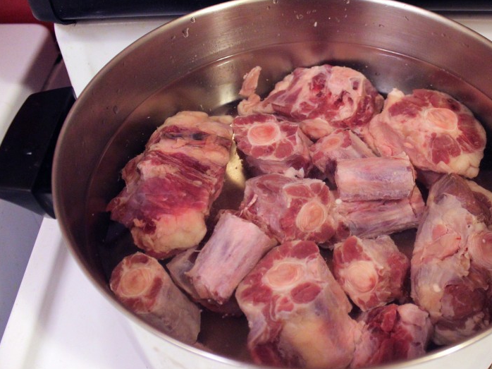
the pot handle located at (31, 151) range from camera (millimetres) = 410
